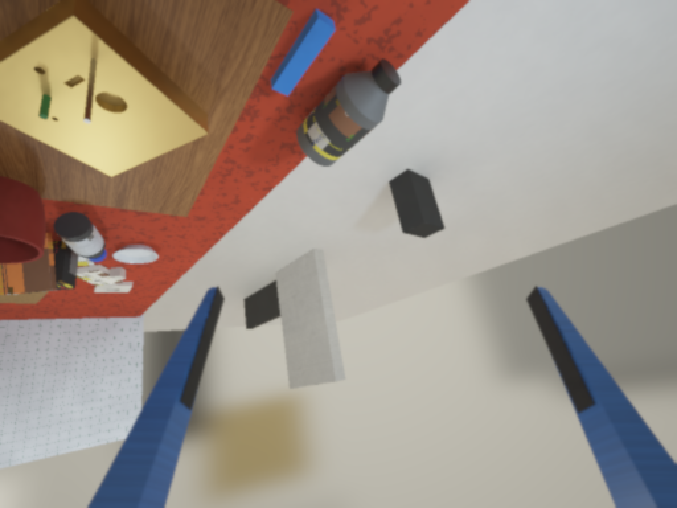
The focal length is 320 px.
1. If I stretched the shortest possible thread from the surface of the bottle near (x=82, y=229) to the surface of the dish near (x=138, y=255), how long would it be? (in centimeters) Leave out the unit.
2
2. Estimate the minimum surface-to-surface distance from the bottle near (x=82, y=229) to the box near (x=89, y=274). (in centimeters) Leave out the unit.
11
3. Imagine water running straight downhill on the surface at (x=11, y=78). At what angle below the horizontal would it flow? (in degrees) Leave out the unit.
0
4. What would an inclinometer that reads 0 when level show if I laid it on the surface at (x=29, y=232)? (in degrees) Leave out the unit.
89
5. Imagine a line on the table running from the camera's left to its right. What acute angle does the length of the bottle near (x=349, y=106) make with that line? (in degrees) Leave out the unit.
49
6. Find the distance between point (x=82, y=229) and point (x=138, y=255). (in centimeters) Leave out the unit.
18
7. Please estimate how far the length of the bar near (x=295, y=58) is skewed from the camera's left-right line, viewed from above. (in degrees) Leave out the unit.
51
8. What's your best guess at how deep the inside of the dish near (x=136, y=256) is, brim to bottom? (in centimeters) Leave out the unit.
1
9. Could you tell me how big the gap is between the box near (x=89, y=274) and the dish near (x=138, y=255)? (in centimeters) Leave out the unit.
7
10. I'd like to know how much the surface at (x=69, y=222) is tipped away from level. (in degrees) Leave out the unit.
90
